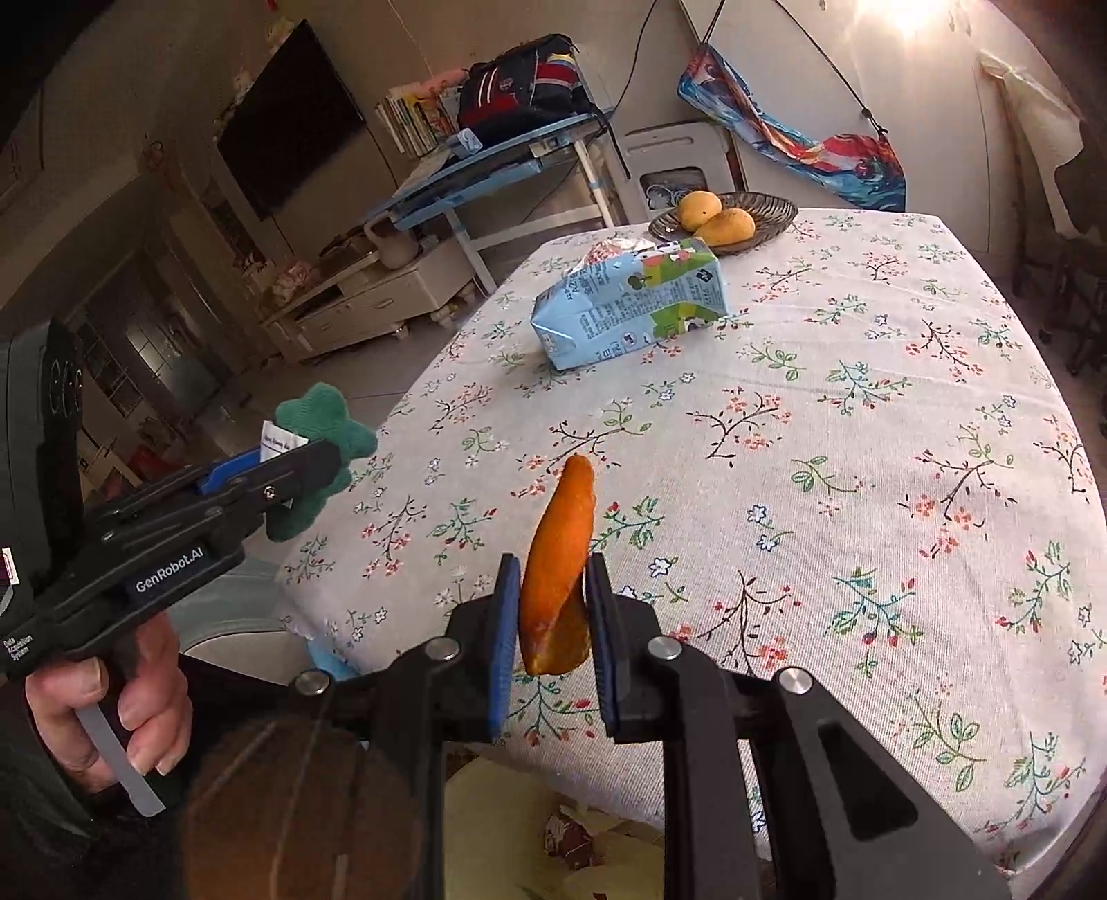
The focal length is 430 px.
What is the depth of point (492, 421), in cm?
27.9
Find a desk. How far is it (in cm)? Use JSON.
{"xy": [499, 174], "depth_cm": 93.1}
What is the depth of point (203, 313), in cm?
301.0
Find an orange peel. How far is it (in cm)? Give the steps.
Location: (561, 554)
Endpoints: (526, 563), (584, 566)
Apparent span = sqrt((584 - 526)**2 + (566 - 563)**2) = 58 px
Actual span ~ 1.6 cm
Depth = focal length * actual span / apparent span = 430 * 1.6 / 58 = 11.9 cm
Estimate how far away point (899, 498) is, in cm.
13.2
